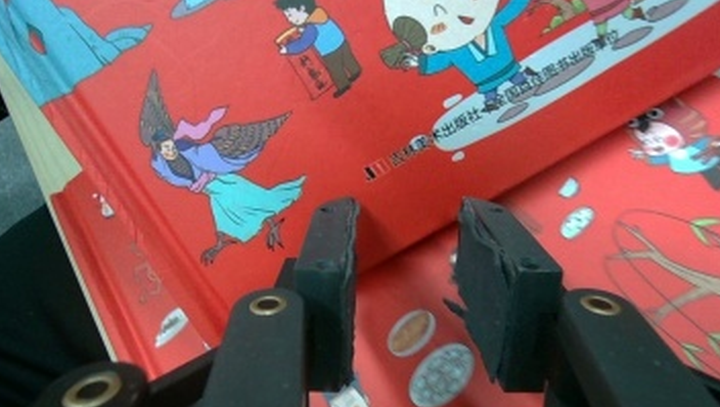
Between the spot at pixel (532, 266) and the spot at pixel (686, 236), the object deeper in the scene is the spot at pixel (686, 236).
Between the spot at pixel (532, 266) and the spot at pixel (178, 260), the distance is 7.5 cm.
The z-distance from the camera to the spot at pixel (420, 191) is 10.1 cm.
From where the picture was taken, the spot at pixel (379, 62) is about 9.6 cm away.
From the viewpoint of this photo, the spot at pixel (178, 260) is 10.1 cm away.
